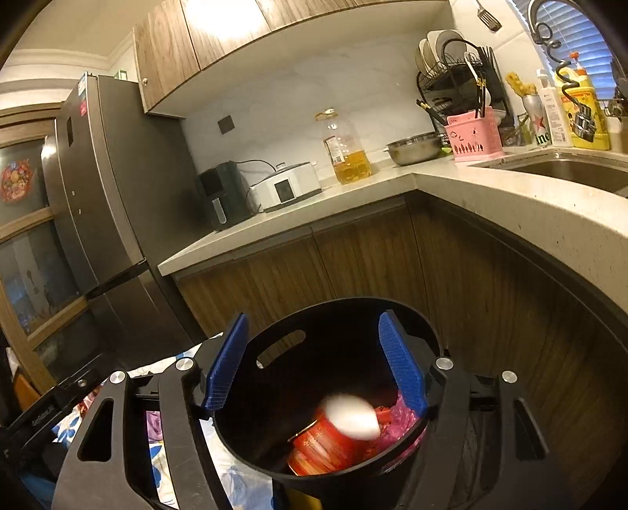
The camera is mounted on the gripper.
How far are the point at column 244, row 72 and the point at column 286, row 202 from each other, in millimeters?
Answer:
Estimated: 750 mm.
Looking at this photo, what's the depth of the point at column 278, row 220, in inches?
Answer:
About 28.1 in.
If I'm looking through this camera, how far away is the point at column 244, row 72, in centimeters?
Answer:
Approximately 92.3 cm.
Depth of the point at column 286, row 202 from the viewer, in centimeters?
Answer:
I'd say 92.5 cm.
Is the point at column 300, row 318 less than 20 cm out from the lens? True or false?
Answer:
false
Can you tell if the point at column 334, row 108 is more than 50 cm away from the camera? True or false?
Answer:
true
